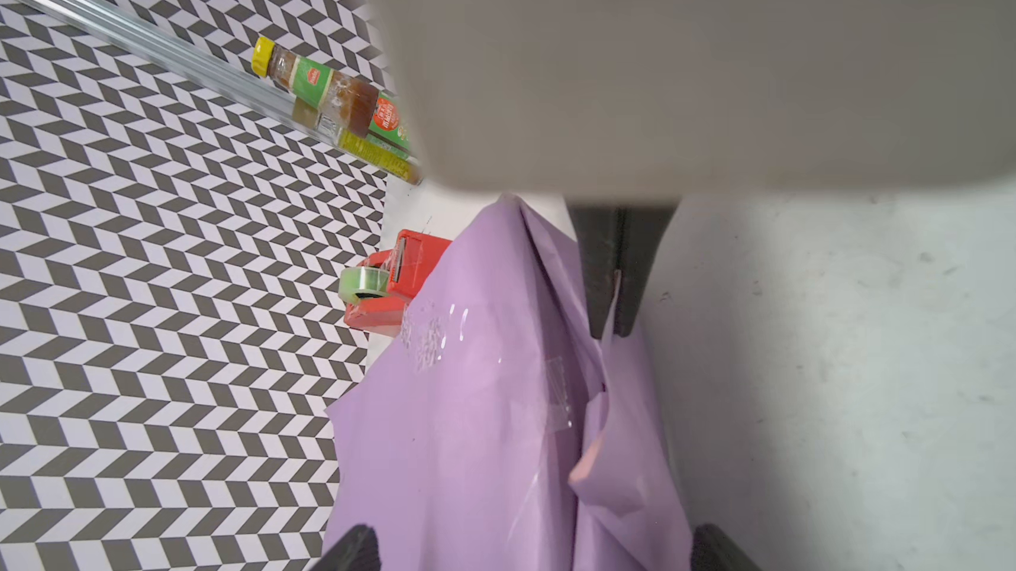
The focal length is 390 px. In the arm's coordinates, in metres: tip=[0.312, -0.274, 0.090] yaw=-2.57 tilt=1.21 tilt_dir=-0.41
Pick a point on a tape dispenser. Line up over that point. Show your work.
Tape dispenser: pixel (413, 261)
Where the gripper would land: (528, 536)
Offset right in the image ≈ -0.170 m
Offset up in the image ≈ 0.161 m
Image right, in the arm's axes = (cos(yaw), sin(yaw)) = (cos(-2.57), sin(-2.57)) = (-0.841, -0.541)
Image up, in the arm's axes = (-sin(yaw), cos(yaw)) = (0.541, -0.841)
Move = offset right × image right + offset up × image up = -0.170 × (-0.841, -0.541) + 0.161 × (0.541, -0.841) = (0.230, -0.043) m
Target = tip + move = (0.312, -0.274) + (0.230, -0.043) = (0.542, -0.317) m
Length of the move = √(0.230² + (-0.043)²) = 0.234 m
Lined up before moving (within 0.02 m)? 0.234 ≥ 0.02, so no
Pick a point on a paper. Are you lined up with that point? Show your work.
Paper: pixel (468, 451)
Where the gripper would land: (528, 536)
Offset right in the image ≈ -0.022 m
Offset up in the image ≈ 0.020 m
Image right, in the arm's axes = (cos(yaw), sin(yaw)) = (cos(-2.57), sin(-2.57)) = (-0.841, -0.541)
Image up, in the arm's axes = (-sin(yaw), cos(yaw)) = (0.541, -0.841)
Move = offset right × image right + offset up × image up = -0.022 × (-0.841, -0.541) + 0.020 × (0.541, -0.841) = (0.029, -0.005) m
Target = tip + move = (0.312, -0.274) + (0.029, -0.005) = (0.341, -0.279) m
Length of the move = √(0.029² + (-0.005)²) = 0.029 m
Lined up (within 0.02 m)? 0.029 ≥ 0.02, so no
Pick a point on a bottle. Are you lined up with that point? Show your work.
Bottle: pixel (355, 96)
Where the gripper would land: (528, 536)
Offset right in the image ≈ -0.249 m
Offset up in the image ≈ 0.368 m
Image right, in the arm's axes = (cos(yaw), sin(yaw)) = (cos(-2.57), sin(-2.57)) = (-0.841, -0.541)
Image up, in the arm's axes = (-sin(yaw), cos(yaw)) = (0.541, -0.841)
Move = offset right × image right + offset up × image up = -0.249 × (-0.841, -0.541) + 0.368 × (0.541, -0.841) = (0.408, -0.175) m
Target = tip + move = (0.312, -0.274) + (0.408, -0.175) = (0.720, -0.449) m
Length of the move = √(0.408² + (-0.175)²) = 0.444 m
Lined up (within 0.02 m)? 0.444 ≥ 0.02, so no
